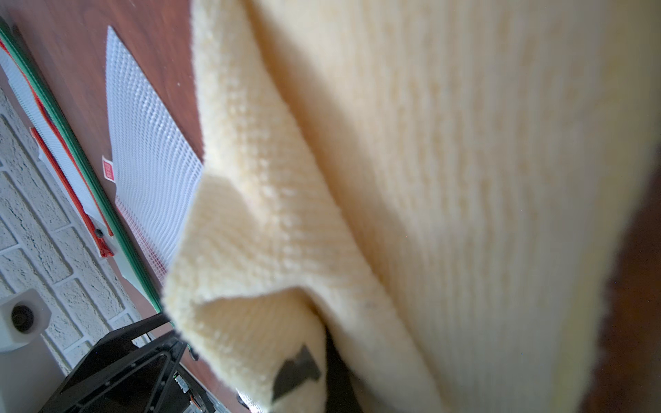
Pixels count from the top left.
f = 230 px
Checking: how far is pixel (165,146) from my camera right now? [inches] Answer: Roughly 4.8 inches
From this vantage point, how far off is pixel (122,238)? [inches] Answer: Roughly 10.9 inches
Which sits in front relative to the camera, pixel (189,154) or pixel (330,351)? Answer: Pixel (330,351)
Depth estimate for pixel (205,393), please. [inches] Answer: Roughly 16.1 inches
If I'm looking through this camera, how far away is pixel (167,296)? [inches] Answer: Roughly 2.5 inches
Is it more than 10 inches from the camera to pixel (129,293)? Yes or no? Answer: Yes
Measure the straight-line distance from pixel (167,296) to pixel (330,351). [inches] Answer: Roughly 1.9 inches
